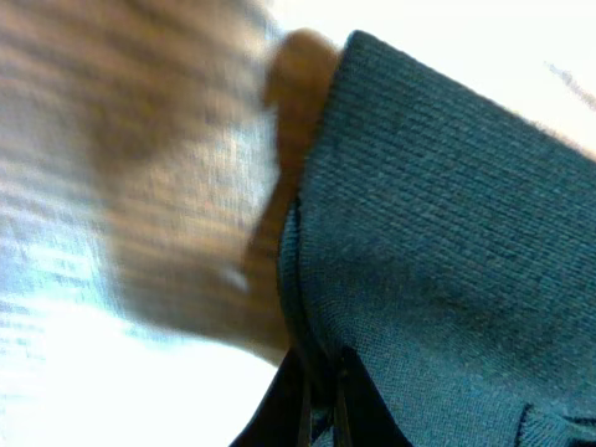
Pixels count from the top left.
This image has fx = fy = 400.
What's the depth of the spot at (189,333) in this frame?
9.1 cm.
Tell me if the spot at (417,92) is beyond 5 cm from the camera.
Yes.
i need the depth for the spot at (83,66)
6.5 cm.
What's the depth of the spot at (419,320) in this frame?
8.6 cm.
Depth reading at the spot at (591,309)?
8.1 cm.
